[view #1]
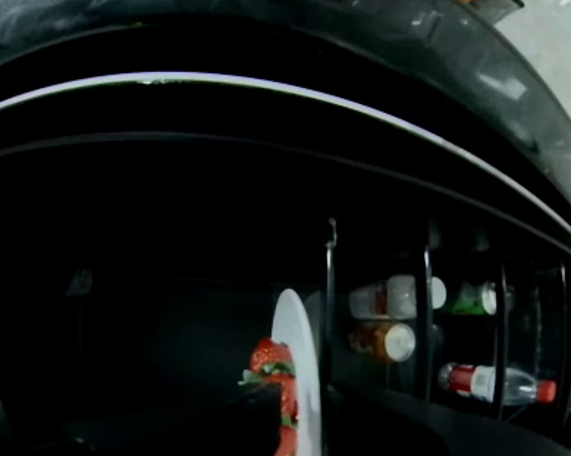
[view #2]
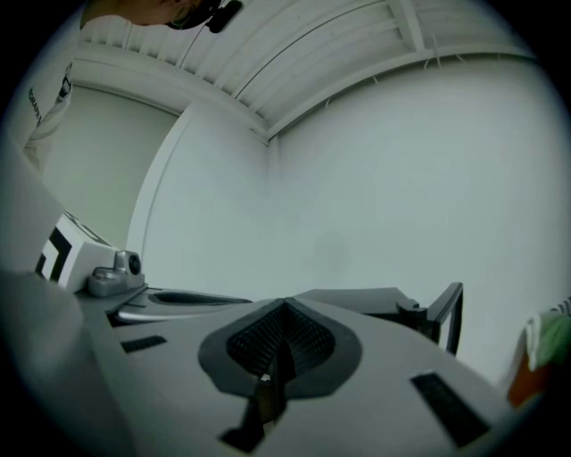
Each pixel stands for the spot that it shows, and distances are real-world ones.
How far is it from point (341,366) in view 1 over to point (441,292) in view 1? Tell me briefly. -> Roughly 20.8 cm.
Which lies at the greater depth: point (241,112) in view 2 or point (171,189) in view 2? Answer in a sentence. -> The farther one is point (241,112) in view 2.
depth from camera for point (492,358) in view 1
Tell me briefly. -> Roughly 26.7 cm from the viewpoint.
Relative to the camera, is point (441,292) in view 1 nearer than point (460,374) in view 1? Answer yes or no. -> Yes.
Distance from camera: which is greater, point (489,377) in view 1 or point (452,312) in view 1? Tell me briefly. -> Point (452,312) in view 1, by depth.
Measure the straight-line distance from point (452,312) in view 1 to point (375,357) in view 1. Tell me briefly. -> About 20.4 cm apart.
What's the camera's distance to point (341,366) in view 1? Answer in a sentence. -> That's 31.8 cm.
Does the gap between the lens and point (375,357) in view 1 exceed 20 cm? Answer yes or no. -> Yes.
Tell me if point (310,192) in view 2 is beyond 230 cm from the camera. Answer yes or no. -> No.
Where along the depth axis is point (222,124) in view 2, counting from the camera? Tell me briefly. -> 105.2 cm or so.
